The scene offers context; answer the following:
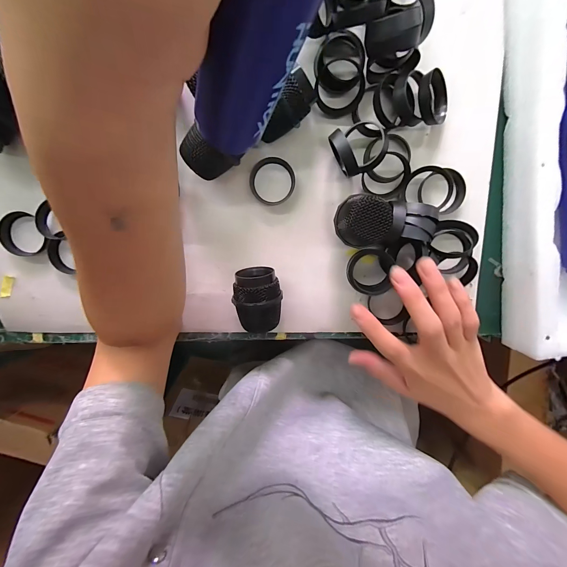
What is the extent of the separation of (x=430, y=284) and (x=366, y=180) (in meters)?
0.121

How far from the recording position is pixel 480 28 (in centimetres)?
25.9

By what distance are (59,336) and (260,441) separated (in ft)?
0.833

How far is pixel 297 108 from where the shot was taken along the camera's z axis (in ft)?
0.799

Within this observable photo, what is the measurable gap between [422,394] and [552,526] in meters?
0.169

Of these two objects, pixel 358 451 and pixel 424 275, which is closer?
pixel 424 275

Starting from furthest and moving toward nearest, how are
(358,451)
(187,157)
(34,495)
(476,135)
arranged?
(358,451) → (476,135) → (187,157) → (34,495)

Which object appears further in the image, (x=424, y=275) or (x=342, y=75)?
(x=342, y=75)

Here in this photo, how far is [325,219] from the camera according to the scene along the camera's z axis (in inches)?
11.28

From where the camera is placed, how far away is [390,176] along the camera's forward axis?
275mm

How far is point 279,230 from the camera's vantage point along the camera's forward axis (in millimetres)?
288

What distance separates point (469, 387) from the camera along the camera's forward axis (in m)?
0.251

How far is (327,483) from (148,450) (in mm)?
186

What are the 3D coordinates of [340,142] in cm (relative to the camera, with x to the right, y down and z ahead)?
(5.0, -12.2, 24.0)

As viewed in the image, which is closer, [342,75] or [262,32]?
[262,32]

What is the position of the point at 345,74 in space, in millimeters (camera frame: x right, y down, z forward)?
(59, -197, 262)

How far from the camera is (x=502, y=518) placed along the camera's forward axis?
10.35 inches

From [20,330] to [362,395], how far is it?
43.0 centimetres

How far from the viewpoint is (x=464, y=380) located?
0.250 metres

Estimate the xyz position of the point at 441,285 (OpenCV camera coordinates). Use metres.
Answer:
(0.130, 0.001, 0.229)

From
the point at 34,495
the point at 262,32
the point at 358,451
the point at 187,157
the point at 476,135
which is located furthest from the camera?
the point at 358,451

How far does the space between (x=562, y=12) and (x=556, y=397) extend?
0.791 metres

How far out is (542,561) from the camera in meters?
0.231
